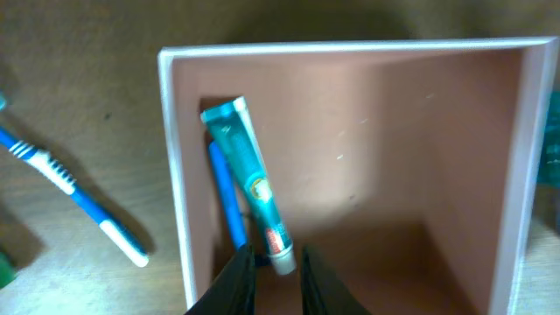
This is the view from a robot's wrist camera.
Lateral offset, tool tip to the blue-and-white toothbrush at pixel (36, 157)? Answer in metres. Close to 0.178 metres to the left.
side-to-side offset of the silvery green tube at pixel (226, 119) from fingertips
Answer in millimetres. That's 40 millimetres to the left.
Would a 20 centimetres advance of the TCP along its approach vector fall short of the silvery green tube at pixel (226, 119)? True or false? false
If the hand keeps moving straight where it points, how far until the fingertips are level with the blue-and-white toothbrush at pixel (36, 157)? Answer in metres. Looks like 0.113 metres.
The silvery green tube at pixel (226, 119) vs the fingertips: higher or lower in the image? The silvery green tube at pixel (226, 119) is higher in the image.
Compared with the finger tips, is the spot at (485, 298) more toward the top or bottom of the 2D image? The spot at (485, 298) is closer to the bottom edge than the finger tips.
